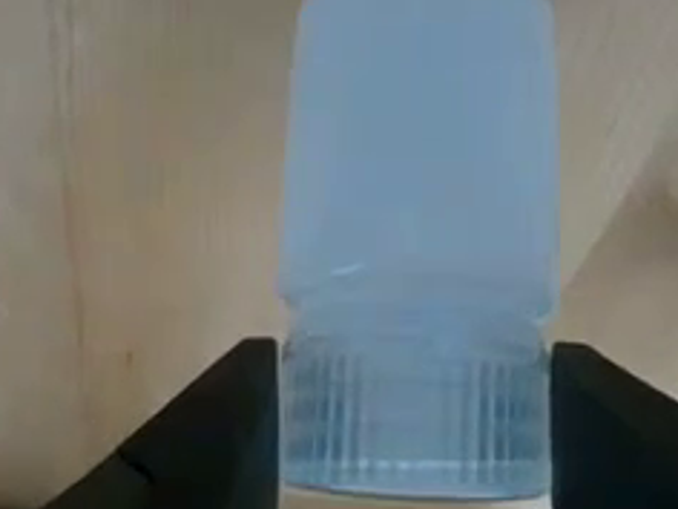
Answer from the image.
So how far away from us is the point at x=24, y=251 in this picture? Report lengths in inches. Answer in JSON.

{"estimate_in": 7.0}

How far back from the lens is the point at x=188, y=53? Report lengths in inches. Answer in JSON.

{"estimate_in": 5.3}

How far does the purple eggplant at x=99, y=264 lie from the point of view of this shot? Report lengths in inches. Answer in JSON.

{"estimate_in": null}

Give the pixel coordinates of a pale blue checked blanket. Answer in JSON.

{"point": null}

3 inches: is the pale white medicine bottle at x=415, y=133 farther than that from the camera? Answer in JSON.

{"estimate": true}

